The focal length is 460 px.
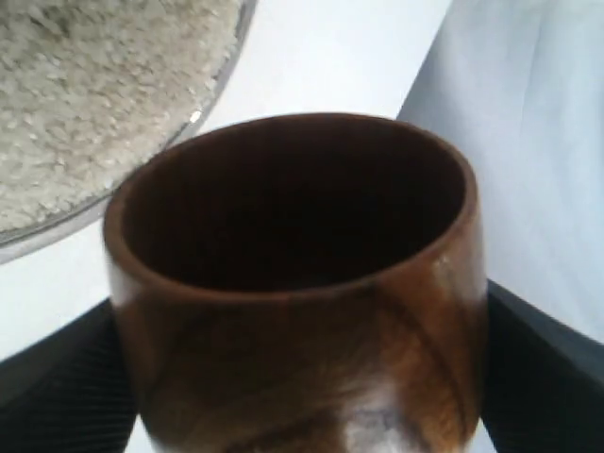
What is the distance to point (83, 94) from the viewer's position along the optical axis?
0.154 m

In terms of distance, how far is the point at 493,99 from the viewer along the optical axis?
629 millimetres

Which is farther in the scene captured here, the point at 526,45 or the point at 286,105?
the point at 526,45

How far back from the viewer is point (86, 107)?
0.156 metres

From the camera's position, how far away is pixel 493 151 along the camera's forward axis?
2.029 feet

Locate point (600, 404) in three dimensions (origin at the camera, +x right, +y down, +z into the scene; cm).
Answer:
(4.4, 2.9, 6.9)

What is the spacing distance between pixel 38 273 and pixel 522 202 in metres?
0.562

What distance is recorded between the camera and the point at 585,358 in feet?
0.252

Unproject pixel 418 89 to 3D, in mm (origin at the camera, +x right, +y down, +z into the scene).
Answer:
(167, -169, 662)

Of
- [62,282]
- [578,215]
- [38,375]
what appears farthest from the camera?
[578,215]

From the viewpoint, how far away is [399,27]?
40.7 cm

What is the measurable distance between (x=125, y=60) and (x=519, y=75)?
0.599 m

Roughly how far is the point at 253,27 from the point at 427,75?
45.5cm

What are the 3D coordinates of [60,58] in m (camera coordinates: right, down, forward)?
(-0.075, -0.047, 0.146)

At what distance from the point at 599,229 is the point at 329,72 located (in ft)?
1.416

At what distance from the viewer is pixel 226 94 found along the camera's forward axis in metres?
0.261

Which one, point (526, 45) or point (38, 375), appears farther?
point (526, 45)

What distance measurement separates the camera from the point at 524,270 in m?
0.587

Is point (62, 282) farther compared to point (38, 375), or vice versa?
point (62, 282)

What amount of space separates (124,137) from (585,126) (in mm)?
609

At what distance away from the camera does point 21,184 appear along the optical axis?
0.143 meters

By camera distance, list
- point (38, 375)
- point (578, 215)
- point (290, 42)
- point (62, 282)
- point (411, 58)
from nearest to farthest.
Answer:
point (38, 375), point (62, 282), point (290, 42), point (411, 58), point (578, 215)

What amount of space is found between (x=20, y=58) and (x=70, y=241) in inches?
3.80
